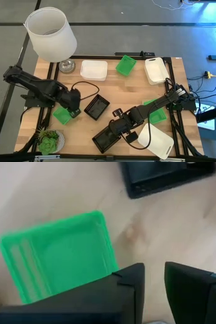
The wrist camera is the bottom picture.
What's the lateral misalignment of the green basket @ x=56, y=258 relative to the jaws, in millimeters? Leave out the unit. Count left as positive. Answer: 122
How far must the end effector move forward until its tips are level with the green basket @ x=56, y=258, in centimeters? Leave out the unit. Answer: 17
